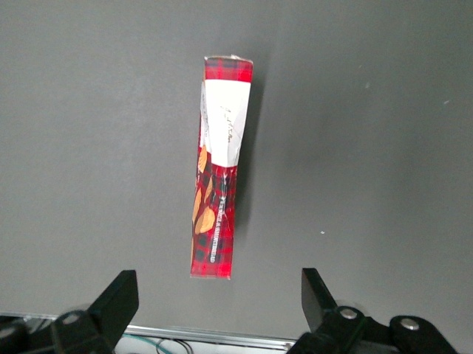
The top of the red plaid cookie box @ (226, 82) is 4.3 inches above the table.
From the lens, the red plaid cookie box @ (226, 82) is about 9.6 inches away.
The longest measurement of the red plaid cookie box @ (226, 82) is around 8.4 inches.
